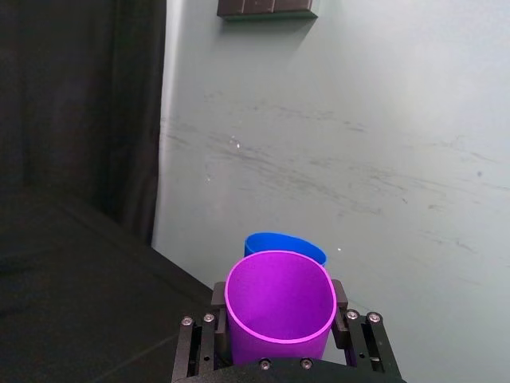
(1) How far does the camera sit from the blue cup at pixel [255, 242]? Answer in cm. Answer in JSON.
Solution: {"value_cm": 26}
